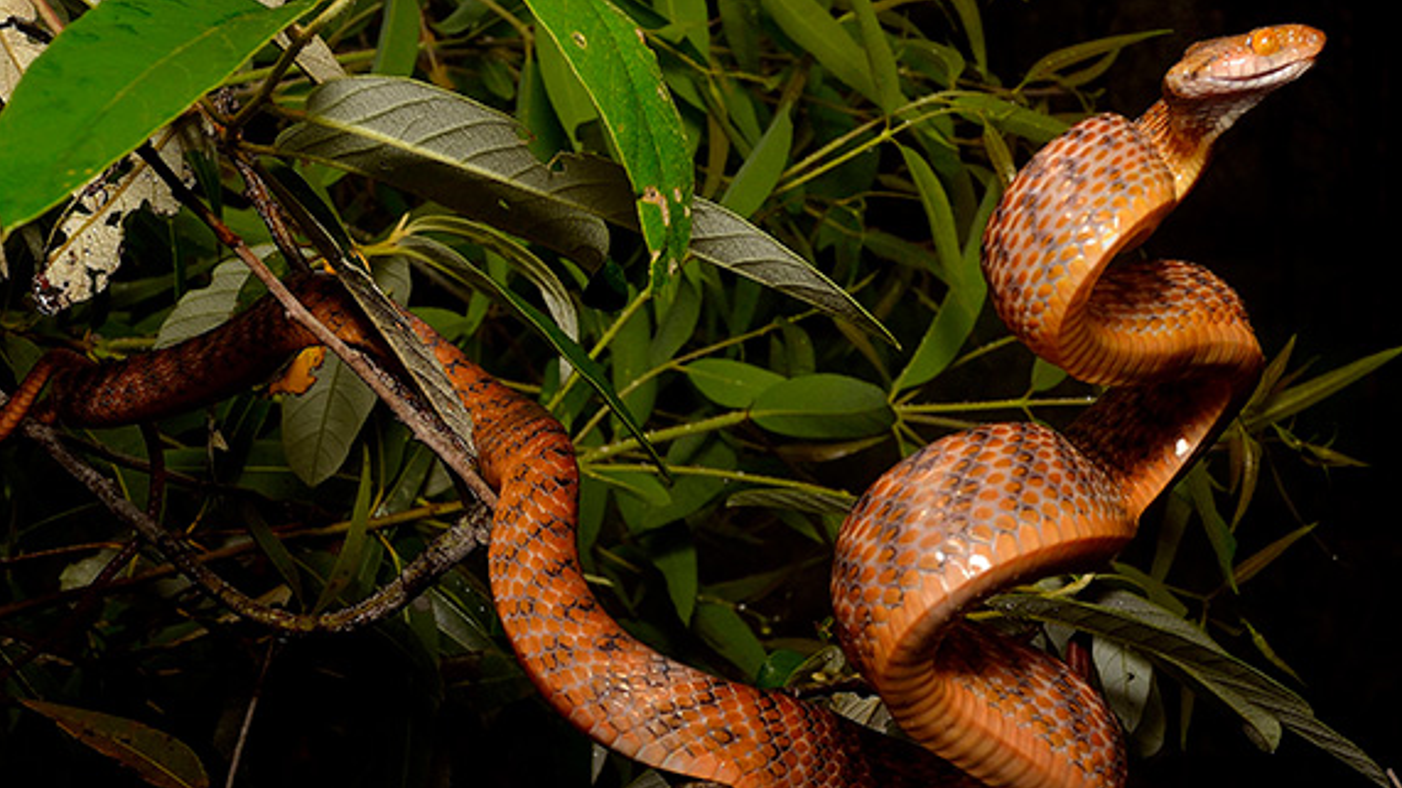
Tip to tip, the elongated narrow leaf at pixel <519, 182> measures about five inches.
